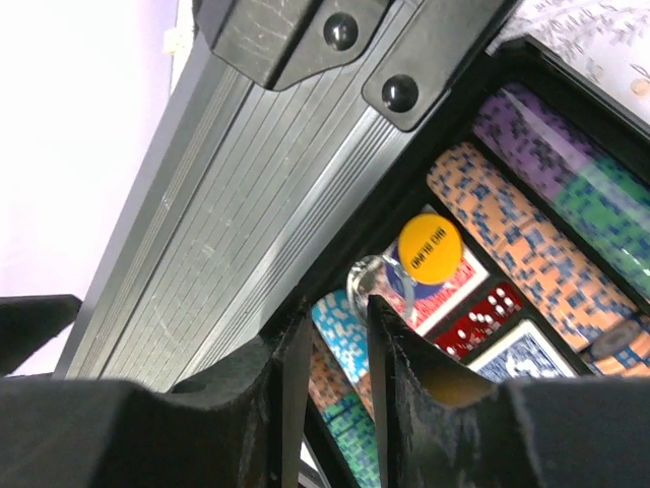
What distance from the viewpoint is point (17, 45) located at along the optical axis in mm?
560

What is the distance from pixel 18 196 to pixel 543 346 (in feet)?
2.10

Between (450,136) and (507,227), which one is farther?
(450,136)

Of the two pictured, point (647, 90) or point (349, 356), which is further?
point (349, 356)

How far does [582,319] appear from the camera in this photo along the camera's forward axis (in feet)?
0.73

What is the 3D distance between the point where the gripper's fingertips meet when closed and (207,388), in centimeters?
8.1

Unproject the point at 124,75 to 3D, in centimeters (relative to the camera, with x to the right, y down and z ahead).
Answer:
(-29.2, -24.5, 65.1)

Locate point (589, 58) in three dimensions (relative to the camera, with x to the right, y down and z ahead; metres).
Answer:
(0.158, -0.110, 0.255)

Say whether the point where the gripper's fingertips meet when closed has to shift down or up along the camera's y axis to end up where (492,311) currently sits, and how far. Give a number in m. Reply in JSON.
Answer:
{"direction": "down", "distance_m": 0.022}

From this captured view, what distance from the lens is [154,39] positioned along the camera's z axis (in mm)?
672

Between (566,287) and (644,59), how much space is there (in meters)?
0.14

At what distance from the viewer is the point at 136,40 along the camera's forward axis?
0.65 metres

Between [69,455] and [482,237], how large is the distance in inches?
10.06

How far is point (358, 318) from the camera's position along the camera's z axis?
32.9 cm

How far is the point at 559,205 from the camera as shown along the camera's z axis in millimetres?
230

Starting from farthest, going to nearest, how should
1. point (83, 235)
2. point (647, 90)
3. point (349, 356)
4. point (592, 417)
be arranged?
point (83, 235) > point (349, 356) > point (647, 90) > point (592, 417)

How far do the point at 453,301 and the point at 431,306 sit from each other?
1.6 centimetres

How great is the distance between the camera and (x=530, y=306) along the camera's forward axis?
251 mm

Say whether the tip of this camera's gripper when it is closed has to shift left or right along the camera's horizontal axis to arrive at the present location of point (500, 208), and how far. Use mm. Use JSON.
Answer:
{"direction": "right", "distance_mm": 98}

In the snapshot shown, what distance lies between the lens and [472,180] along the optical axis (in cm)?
26.8

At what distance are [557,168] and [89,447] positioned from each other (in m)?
0.25

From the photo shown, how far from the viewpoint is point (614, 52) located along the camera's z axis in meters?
0.25

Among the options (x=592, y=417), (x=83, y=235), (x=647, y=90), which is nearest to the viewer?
(x=592, y=417)

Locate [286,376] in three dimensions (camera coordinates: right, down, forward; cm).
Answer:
(-0.8, 2.7, 9.0)

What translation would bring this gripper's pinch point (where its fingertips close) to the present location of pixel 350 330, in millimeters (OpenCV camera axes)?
(15, 46, 185)

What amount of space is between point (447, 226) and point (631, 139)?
111 mm

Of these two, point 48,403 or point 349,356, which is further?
point 349,356
